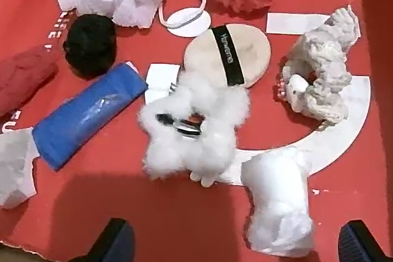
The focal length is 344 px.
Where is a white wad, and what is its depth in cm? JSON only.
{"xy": [281, 209], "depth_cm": 14.5}
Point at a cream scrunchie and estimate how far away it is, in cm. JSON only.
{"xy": [323, 76], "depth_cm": 16.1}
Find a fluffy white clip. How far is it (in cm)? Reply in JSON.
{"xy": [192, 126], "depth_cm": 18.1}
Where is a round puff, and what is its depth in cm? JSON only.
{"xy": [228, 54], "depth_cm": 20.1}
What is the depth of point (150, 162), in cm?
16.9
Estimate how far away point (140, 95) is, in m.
0.206
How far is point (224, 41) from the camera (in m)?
0.208
